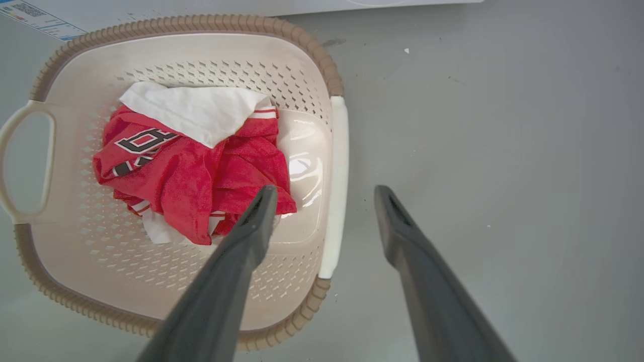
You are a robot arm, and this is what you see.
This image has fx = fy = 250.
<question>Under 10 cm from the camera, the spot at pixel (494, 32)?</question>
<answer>no</answer>
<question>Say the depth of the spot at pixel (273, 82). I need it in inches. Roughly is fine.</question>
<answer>11</answer>
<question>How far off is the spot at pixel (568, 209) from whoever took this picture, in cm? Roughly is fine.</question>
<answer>28</answer>
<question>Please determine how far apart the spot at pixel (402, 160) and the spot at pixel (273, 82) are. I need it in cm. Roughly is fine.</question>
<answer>18</answer>
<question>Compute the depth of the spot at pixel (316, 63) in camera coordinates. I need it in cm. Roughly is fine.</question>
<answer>18</answer>
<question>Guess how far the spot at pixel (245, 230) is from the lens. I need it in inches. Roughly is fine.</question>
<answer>3</answer>
